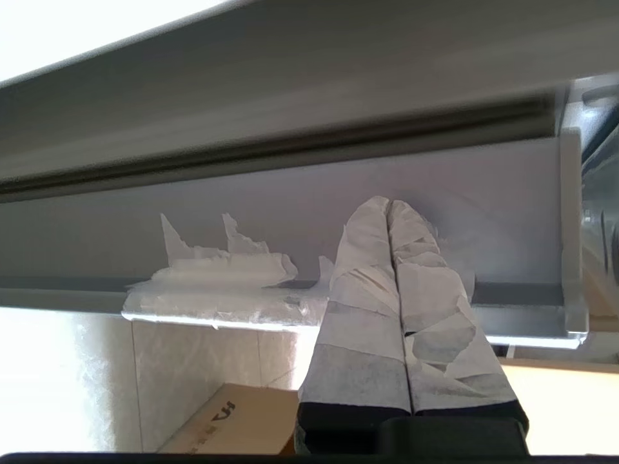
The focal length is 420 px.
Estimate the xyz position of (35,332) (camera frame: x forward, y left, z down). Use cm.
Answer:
(113.9, 69.2, 25.5)

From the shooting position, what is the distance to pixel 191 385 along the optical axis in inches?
60.43

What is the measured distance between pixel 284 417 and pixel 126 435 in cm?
48.3

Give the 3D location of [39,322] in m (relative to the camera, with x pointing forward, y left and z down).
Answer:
(1.147, 0.688, 0.232)

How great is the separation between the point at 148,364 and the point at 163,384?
91 mm

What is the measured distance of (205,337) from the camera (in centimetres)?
161.0

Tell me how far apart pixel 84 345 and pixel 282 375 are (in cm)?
95.4

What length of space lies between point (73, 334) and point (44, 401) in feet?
0.577

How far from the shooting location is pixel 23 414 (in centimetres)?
109.9

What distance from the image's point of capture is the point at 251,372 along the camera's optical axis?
180.1cm

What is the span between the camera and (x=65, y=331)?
1.201m

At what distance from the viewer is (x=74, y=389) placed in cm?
120.6

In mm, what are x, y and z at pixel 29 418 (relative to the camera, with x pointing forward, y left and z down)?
(1109, 687, 463)

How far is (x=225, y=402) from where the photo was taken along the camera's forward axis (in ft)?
5.377

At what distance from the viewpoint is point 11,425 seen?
3.533 ft

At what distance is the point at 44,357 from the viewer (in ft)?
3.773
